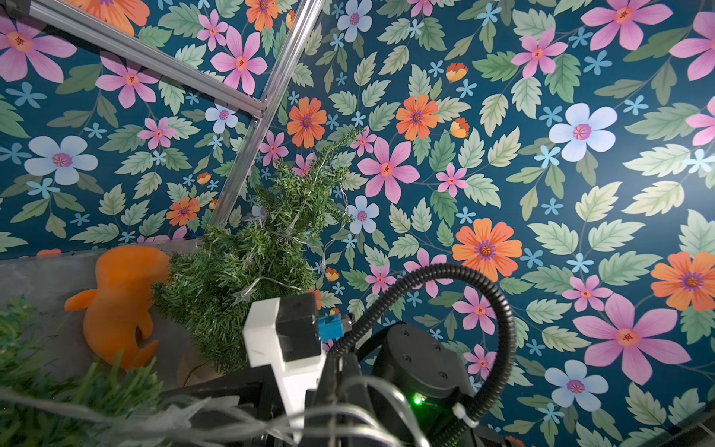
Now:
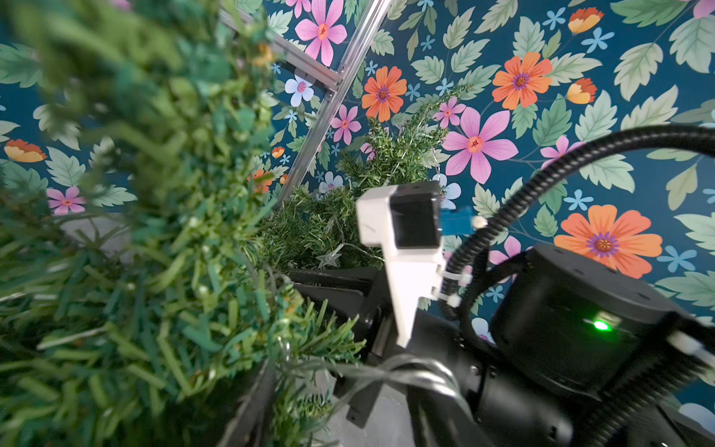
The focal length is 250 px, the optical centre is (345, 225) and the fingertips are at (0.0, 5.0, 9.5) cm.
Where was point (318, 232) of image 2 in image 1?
[233, 269]
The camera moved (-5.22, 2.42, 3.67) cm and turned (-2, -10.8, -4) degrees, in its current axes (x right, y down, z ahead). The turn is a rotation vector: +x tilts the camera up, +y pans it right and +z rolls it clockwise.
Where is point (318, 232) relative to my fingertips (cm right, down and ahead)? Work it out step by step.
Same point in image 1: (233, 269)
Lens distortion: small
Corrected for the turn = (233, 269) rotated by (2, 10.8, 4) degrees = (284, 252)
Shift in x = 284 - 318 = -34 px
Pixels from centre = 284 - 345 = -61 px
Depth = (focal length · move right - pixels from centre · move ahead) / shift = (250 · (-5.22) - (-61) · 3.67) / (-34) = (-1305 - (-223.87)) / (-34) = -1081.13 / (-34) = 31.8 cm
Right of the camera = (x - centre x) · depth / focal length = (318 - 345) · 31.8 / 250 = -3.4 cm
Down from the camera = (y - centre y) · depth / focal length = (232 - 225) · 31.8 / 250 = 0.9 cm
Offset = (right, down, depth) - fingertips = (-3.4, 0.9, 31.8) - (0.0, 5.0, 9.5) = (-3.4, -4.1, 22.3) cm
Would closing now pinch that exact spot? no
